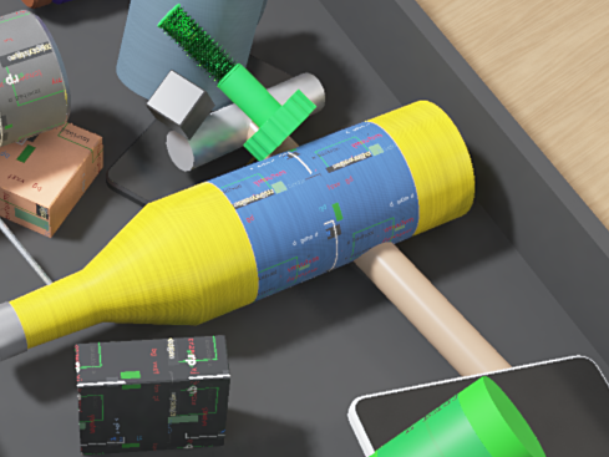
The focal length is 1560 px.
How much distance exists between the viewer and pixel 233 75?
932mm

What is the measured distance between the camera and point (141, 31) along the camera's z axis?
3.177 feet

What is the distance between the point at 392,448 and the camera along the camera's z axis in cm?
77.0

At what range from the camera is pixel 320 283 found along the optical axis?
3.134 ft

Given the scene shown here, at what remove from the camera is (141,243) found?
87.7cm

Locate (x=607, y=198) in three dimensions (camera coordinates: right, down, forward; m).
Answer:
(0.197, -0.019, 1.023)

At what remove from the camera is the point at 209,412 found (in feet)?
2.78

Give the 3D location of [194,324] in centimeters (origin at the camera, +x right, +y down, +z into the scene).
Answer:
(-6.3, 5.5, 90.2)

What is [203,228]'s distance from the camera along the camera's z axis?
0.88 meters

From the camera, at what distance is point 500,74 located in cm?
108.3

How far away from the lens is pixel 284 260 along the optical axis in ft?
2.94

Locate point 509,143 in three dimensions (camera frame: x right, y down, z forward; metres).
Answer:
(0.124, -0.051, 0.947)
